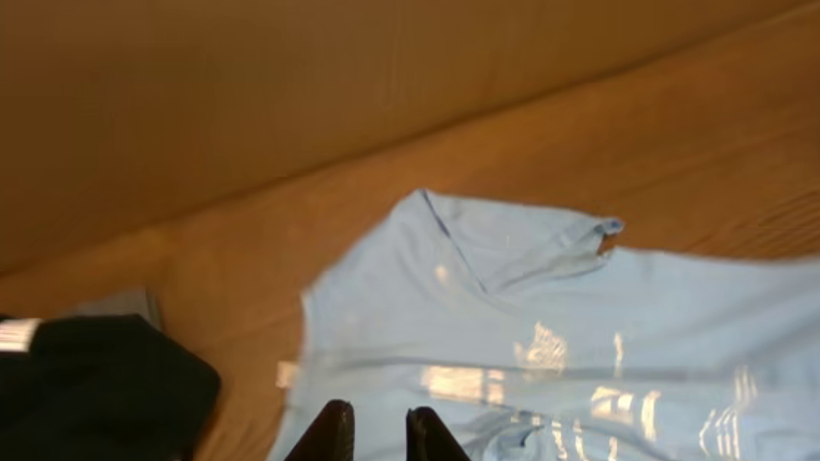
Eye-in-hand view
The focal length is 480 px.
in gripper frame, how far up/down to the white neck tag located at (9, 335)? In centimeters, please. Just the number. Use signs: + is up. -15.1
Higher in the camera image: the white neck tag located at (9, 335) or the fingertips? the white neck tag located at (9, 335)
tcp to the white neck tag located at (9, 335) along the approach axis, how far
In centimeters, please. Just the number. 23.8
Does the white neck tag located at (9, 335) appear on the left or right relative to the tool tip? left
